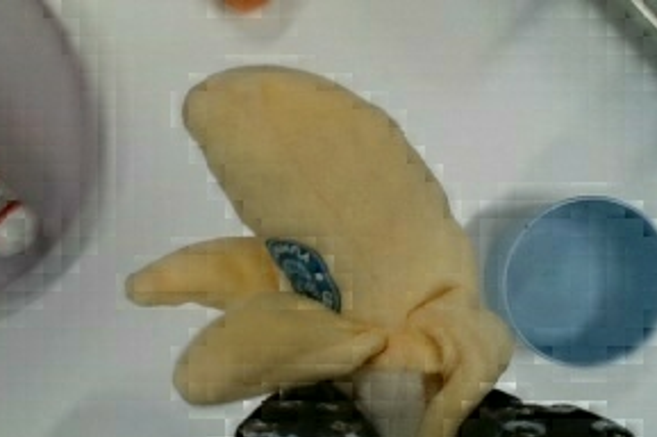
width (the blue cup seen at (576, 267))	10.8 centimeters
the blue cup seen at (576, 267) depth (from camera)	46.8 centimeters
